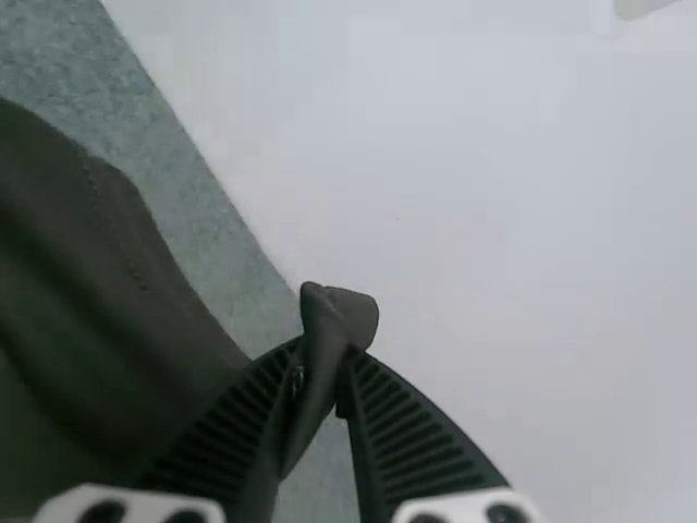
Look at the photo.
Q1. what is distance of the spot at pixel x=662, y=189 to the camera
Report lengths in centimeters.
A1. approx. 36.9 centimeters

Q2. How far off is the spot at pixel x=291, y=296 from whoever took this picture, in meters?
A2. approx. 0.473 meters

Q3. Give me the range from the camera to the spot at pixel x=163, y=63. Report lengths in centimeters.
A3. approx. 41.0 centimeters

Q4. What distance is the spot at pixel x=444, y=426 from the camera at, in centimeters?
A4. approx. 9.5 centimeters

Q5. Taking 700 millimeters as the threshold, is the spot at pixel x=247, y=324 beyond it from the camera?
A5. nope

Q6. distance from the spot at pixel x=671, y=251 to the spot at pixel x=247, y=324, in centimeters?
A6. approx. 34.6 centimeters

